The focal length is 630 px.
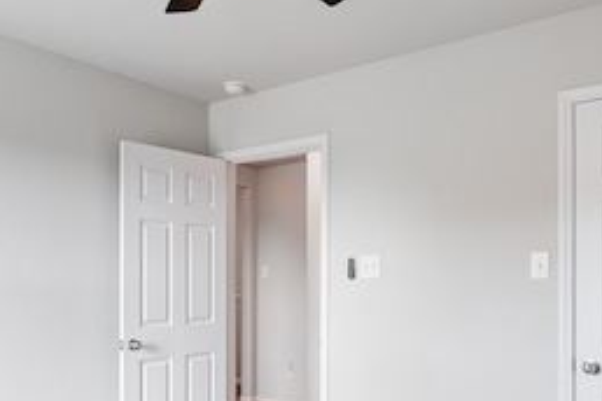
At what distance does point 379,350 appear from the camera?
10.4ft

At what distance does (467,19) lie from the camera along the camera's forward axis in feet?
9.44

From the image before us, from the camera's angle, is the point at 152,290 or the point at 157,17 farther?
the point at 152,290

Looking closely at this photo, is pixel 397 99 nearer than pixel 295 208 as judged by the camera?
Yes

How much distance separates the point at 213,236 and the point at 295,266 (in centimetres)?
204

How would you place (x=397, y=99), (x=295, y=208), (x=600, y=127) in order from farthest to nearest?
1. (x=295, y=208)
2. (x=397, y=99)
3. (x=600, y=127)

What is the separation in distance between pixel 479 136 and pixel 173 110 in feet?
5.94

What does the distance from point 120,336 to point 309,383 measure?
2321 millimetres

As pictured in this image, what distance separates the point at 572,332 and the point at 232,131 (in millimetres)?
2262

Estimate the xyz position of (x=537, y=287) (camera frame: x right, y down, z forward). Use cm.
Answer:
(101, 39, 274)

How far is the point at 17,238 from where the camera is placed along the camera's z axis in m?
2.94

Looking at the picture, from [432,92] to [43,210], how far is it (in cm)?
197

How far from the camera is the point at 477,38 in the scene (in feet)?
10.0

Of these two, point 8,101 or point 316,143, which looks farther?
point 316,143

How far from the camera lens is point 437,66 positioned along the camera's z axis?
10.4ft

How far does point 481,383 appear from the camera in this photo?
9.34ft

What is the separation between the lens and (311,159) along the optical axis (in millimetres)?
5154

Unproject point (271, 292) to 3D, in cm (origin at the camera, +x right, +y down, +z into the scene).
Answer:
(-28, 89, 591)

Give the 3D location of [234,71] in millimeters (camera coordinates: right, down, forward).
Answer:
(-361, -669, 3465)

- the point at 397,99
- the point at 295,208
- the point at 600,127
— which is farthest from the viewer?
the point at 295,208

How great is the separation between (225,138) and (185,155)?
407 mm

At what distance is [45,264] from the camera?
3.04 m

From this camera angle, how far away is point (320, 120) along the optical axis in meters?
3.56
